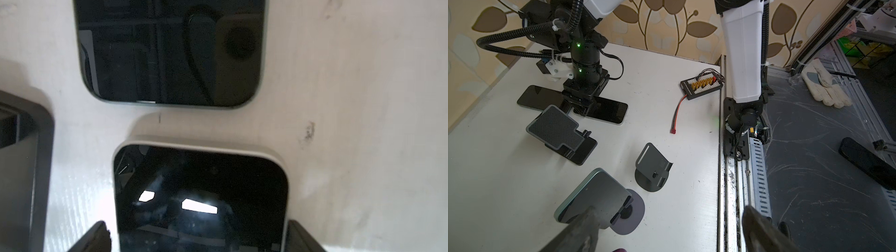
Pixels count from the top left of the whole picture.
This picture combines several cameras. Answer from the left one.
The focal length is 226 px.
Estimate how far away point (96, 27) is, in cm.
8.5
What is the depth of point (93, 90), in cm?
9.1
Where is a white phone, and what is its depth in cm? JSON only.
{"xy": [198, 174], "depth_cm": 8.9}
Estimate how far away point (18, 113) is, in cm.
9.5
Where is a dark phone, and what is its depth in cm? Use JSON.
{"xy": [170, 14], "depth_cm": 8.2}
